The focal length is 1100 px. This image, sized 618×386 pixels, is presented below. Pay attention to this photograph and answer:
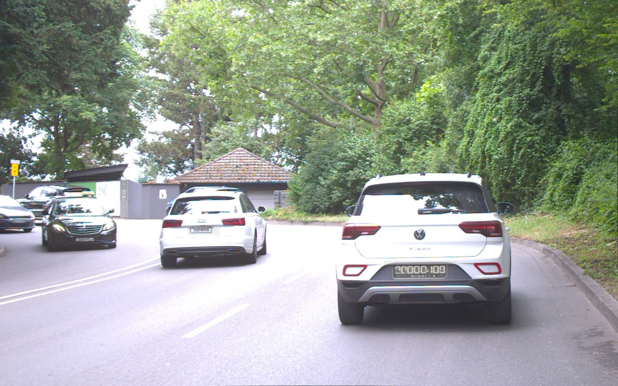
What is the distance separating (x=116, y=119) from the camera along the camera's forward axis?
6115 centimetres

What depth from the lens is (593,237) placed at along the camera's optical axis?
21.9 meters

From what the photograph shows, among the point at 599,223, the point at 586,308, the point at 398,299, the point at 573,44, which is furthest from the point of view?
the point at 573,44

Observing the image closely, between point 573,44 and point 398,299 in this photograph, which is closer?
point 398,299

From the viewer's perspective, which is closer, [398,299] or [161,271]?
[398,299]

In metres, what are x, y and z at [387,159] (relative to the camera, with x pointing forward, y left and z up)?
(39.93, -2.91, 1.07)

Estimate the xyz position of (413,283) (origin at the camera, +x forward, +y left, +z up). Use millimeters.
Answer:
(10130, -982, -865)

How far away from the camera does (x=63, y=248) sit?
3047cm

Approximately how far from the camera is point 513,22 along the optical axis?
27451mm

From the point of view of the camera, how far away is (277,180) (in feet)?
191

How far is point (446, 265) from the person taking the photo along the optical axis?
33.5 ft

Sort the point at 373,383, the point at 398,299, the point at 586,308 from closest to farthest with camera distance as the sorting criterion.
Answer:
the point at 373,383, the point at 398,299, the point at 586,308

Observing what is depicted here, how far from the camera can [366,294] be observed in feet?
33.6

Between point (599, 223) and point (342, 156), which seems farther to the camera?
point (342, 156)

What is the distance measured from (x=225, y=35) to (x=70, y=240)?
1711 centimetres

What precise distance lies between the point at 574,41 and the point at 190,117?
45.2 meters

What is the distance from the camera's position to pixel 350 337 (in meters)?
10.6

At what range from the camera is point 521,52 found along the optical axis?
97.6 ft

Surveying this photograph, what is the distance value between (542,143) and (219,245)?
40.2ft

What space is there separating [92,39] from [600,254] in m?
14.7

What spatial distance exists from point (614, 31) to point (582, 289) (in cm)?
1236

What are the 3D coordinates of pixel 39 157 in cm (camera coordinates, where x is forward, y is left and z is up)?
(6685, 1621, 193)

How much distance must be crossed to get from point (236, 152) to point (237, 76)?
13973mm
